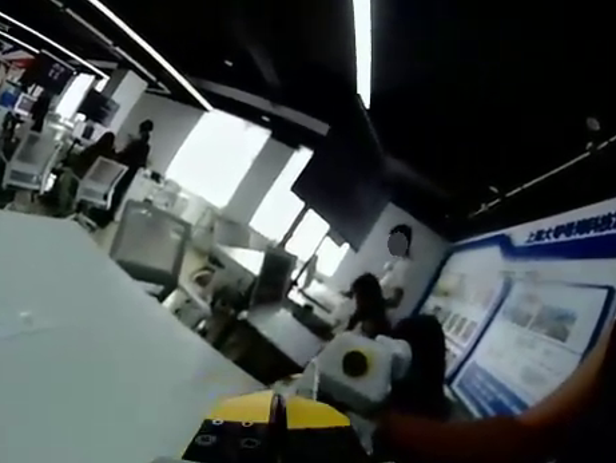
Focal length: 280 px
1. Hey, which is nearer the camera, the spot at pixel (353, 398) or the spot at pixel (242, 242)? Answer in JSON.
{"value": "spot at pixel (353, 398)"}
2. Hey, which is nearer the camera, the spot at pixel (229, 253) or the spot at pixel (88, 353)? Answer in JSON.
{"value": "spot at pixel (88, 353)"}
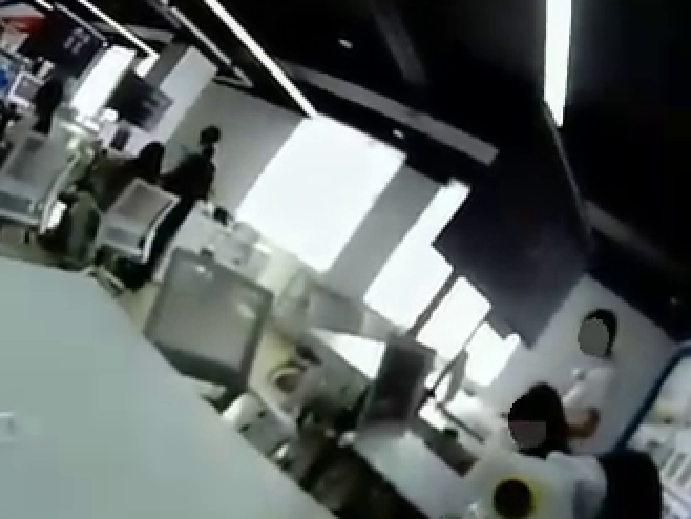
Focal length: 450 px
3. Hey, which is nearer the camera, the spot at pixel (114, 91) or the spot at pixel (271, 265)? Answer in JSON.
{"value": "spot at pixel (114, 91)"}
4. Hey, which is nearer the camera, the spot at pixel (271, 143) or the spot at pixel (633, 45)? Answer in JSON.
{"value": "spot at pixel (633, 45)"}
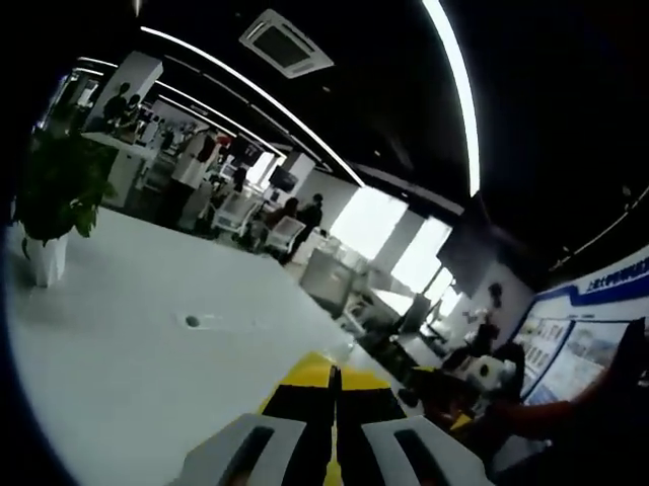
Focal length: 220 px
5. Hey, which is nearer the camera, the spot at pixel (400, 254) or the spot at pixel (508, 243)? Answer in JSON.
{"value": "spot at pixel (508, 243)"}
6. Hey, which is nearer the camera, the spot at pixel (283, 110) or the spot at pixel (397, 267)? Answer in JSON.
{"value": "spot at pixel (283, 110)"}
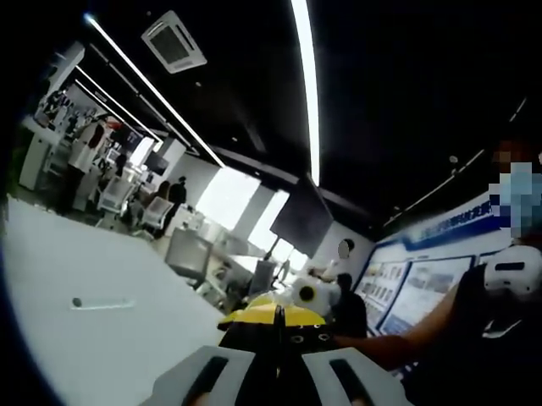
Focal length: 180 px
7. Hey, which is nearer the camera, the spot at pixel (179, 212) or the spot at pixel (149, 158)? Answer in JSON.
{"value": "spot at pixel (149, 158)"}
8. Hey, which is nearer the camera, the spot at pixel (296, 141) or the spot at pixel (390, 284)? Answer in JSON.
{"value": "spot at pixel (390, 284)"}
